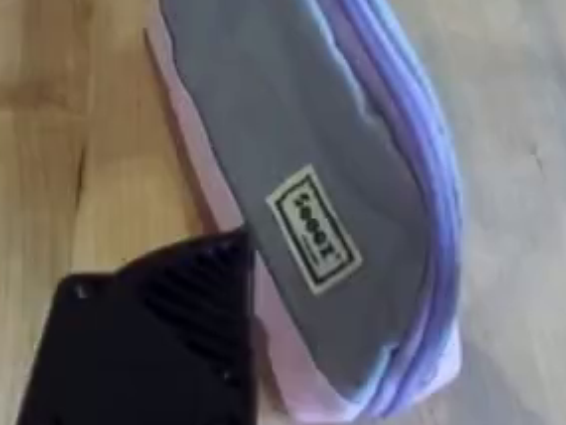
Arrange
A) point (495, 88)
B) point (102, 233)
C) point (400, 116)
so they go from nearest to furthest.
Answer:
1. point (400, 116)
2. point (102, 233)
3. point (495, 88)

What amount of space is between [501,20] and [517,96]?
5.2cm

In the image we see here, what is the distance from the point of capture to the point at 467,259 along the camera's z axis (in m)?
0.316

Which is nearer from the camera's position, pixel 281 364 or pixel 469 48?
pixel 281 364

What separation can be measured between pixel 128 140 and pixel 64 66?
0.050 metres

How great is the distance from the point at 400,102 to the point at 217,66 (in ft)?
0.269

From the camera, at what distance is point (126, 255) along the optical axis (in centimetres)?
28.8

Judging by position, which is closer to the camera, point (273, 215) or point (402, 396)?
point (402, 396)

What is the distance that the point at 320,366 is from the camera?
230 millimetres

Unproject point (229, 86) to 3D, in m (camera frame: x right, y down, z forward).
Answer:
(-0.019, -0.045, 0.255)

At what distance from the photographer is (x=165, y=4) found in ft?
0.865

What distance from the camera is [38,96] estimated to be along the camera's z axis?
31.9 centimetres

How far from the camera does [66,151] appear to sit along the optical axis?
1.009ft

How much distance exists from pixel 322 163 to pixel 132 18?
17.2cm

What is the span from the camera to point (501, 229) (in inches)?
12.87

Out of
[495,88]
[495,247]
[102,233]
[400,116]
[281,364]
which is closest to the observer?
[400,116]

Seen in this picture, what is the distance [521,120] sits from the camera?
36.1 centimetres

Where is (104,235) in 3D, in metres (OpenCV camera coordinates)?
(-0.072, 0.009, 0.291)

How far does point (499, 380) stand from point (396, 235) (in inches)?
4.53

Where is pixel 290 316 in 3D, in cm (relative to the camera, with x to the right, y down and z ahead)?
(0.2, 3.4, 23.7)

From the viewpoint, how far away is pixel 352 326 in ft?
0.720

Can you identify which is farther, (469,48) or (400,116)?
(469,48)

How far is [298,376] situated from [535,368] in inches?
4.47
